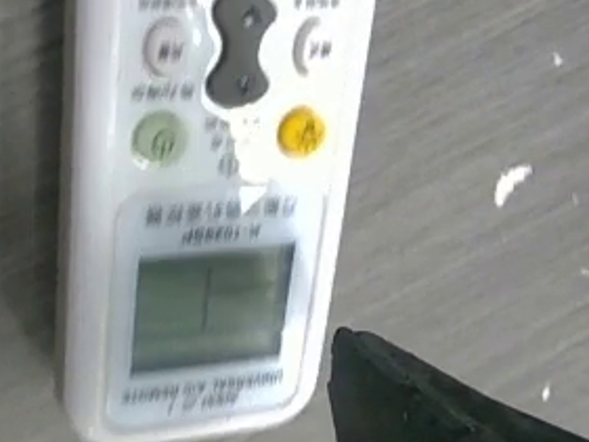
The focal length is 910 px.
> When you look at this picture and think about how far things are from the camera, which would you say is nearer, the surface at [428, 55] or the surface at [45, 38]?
surface at [45, 38]
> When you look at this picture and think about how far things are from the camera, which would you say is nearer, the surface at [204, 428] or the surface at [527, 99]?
surface at [204, 428]
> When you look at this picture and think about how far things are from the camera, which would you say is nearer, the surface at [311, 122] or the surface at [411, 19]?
surface at [311, 122]
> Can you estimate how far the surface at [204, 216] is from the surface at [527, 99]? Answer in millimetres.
87
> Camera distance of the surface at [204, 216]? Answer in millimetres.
149
